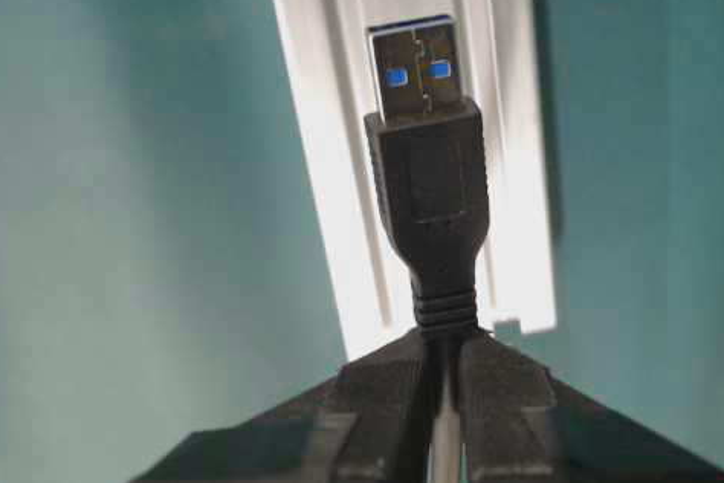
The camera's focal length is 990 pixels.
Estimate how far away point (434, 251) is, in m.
0.16
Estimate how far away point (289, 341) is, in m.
0.30
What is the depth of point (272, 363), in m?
0.30
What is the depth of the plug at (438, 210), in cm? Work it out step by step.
True size ≈ 4.9 cm
Opposite edges: (406, 22), (459, 330)
Apparent size = √((459 − 406)² + (330 − 22)²) = 313 px
Depth = focal length × true size / apparent size = 990 × 4.9 / 313 = 15.5 cm
